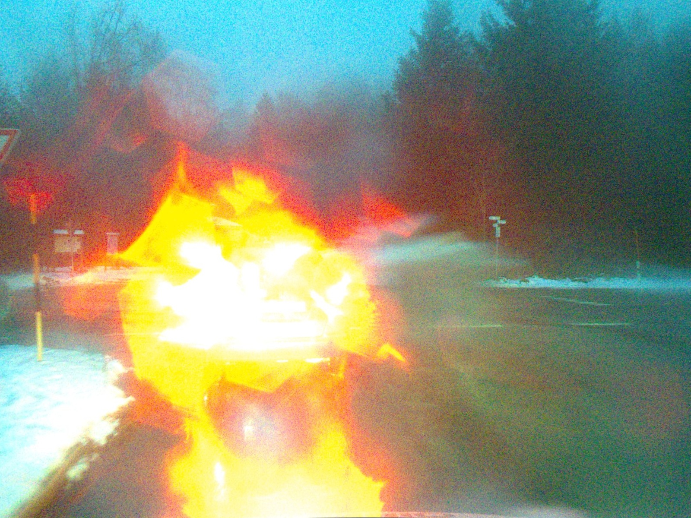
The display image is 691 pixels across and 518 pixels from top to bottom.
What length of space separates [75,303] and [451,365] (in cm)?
1296

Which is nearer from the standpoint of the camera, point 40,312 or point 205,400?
point 205,400

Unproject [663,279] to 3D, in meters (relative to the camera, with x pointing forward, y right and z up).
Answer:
(32.81, 15.13, -0.95)

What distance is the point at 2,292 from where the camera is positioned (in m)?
24.4

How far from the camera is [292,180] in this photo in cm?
780

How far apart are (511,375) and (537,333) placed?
4667 millimetres

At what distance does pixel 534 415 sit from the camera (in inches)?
258

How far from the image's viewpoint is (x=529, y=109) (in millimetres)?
41018

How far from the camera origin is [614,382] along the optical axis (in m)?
8.16

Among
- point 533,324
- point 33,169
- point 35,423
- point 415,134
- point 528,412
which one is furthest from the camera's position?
point 415,134

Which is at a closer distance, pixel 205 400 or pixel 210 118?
pixel 205 400

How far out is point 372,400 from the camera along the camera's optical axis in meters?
7.08

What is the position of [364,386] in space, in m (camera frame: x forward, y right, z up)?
(7.77, 0.21, -1.35)

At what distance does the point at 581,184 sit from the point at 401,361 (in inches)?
1443

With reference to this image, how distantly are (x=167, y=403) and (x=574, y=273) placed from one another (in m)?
29.4

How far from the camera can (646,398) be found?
7195 mm

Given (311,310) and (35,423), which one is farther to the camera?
(311,310)

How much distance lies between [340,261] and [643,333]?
7245mm

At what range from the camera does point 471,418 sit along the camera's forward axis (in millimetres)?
6382

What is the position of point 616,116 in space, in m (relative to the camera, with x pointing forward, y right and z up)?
(44.82, 17.58, 8.85)

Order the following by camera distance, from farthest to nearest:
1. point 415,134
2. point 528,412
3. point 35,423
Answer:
1. point 415,134
2. point 528,412
3. point 35,423

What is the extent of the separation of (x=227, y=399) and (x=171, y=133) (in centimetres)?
3903

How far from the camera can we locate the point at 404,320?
48.8ft
